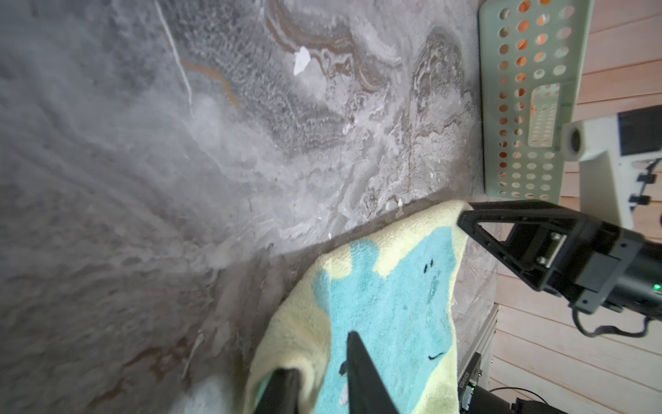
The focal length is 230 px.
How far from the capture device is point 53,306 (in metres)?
0.06

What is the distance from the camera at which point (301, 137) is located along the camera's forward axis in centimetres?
10.5

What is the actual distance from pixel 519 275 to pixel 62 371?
285mm

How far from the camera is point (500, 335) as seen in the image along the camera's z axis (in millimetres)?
639

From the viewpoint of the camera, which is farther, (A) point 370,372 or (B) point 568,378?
(B) point 568,378

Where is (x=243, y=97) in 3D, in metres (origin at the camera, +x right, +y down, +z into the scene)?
(-0.030, -0.039, 0.085)

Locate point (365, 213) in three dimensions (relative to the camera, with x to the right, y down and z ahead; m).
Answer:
(0.026, 0.001, 0.146)

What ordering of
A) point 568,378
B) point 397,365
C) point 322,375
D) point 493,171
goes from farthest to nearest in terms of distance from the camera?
1. point 568,378
2. point 493,171
3. point 397,365
4. point 322,375

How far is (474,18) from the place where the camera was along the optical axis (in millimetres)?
240

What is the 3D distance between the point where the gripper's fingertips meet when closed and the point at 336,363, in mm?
48

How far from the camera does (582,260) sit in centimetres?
18.0

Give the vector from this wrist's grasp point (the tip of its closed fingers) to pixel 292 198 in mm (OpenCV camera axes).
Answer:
(-14, -57, 12)

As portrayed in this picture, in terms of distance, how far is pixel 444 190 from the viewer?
0.784 feet

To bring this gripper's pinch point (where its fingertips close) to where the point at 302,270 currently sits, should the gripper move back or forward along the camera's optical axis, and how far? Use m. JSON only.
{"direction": "forward", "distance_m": 0.021}

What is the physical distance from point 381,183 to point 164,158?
0.397 ft

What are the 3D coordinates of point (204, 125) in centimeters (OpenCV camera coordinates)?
(-4.0, -2.7, 7.7)

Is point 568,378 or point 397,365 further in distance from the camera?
point 568,378

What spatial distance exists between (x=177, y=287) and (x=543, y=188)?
1.298ft

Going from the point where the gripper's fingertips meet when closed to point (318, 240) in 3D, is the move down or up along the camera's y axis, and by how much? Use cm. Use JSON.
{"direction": "up", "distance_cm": 3.7}

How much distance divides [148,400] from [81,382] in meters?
0.02

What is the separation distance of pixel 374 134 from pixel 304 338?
0.370 feet

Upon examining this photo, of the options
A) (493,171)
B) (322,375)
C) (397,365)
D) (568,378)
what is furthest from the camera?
(568,378)

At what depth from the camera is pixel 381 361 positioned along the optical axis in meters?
0.17

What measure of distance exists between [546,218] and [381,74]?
18.0 centimetres

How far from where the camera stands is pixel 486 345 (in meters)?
0.54

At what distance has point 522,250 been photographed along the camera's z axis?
0.697ft

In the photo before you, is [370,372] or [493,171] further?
[493,171]
